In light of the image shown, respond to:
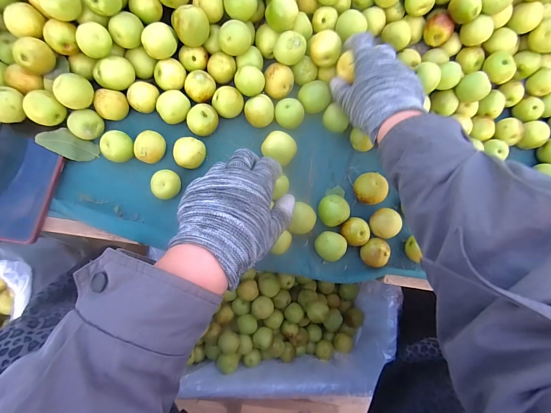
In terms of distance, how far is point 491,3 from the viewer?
1.193ft

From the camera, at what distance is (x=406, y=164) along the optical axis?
10.92 inches

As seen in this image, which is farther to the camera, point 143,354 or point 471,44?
point 471,44

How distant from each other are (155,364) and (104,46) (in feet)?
1.051

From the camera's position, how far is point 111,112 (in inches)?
13.84

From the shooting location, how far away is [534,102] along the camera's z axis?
428 millimetres

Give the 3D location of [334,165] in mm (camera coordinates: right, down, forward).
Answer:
(79, -55, 412)

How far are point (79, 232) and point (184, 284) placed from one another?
0.207 metres

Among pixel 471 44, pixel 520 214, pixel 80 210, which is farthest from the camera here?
pixel 471 44

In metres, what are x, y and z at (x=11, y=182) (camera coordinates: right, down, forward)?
(-0.345, -0.031, 0.400)

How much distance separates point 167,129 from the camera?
14.52 inches

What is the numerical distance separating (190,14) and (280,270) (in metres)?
0.309

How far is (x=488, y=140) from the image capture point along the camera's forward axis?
0.428 metres

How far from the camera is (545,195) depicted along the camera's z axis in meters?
0.206

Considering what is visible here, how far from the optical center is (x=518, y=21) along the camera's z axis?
40.2 cm

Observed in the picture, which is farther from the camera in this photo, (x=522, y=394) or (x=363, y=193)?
(x=363, y=193)

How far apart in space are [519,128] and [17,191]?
680 mm

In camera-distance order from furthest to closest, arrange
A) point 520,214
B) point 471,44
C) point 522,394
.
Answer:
point 471,44, point 520,214, point 522,394

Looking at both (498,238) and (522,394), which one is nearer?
(522,394)

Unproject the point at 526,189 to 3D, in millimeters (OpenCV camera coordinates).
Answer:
(174, -12, 212)

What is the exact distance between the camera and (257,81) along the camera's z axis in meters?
0.367

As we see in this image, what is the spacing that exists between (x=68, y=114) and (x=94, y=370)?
0.288 meters

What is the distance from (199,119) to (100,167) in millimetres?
133
